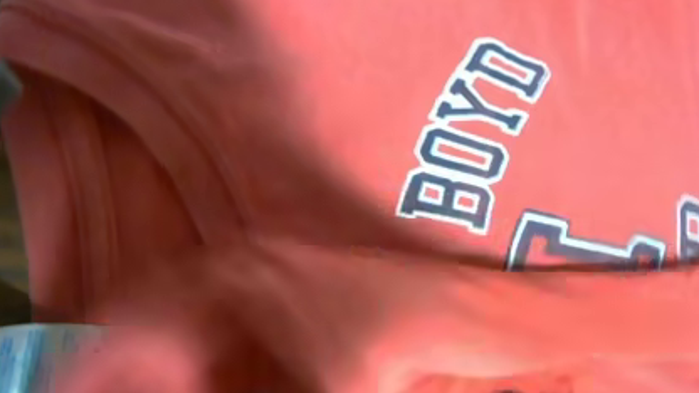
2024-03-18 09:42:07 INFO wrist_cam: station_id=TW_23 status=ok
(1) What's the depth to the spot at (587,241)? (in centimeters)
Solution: That's 26.1cm.
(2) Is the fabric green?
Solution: No, the fabric is coral red.
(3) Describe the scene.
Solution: A coral-red garment fills most of the view, with a curved seamed edge on the left. Dark letters with white outlines spell BOYD, and more lettering below is partly hidden by a fold. The lower part of the view is blurry.
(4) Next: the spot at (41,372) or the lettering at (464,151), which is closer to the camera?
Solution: The spot at (41,372) is nearer.
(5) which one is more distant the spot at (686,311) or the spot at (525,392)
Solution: The spot at (686,311) is the more distant one.
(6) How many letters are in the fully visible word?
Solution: Four letters
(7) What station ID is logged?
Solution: TW_23
